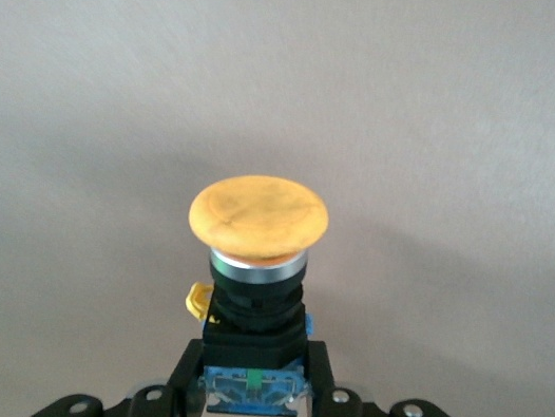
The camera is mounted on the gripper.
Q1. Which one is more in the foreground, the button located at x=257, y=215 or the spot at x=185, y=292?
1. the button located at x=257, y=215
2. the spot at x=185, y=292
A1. 1.

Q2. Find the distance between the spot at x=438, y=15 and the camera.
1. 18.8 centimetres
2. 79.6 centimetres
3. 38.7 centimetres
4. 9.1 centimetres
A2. 1.

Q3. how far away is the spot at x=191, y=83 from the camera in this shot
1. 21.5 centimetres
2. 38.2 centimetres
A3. 1.

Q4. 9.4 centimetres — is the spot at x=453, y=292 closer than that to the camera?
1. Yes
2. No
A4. 2.

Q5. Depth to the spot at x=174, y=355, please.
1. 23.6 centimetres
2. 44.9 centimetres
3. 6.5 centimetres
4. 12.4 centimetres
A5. 1.

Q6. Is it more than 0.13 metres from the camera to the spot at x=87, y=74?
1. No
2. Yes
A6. 2.

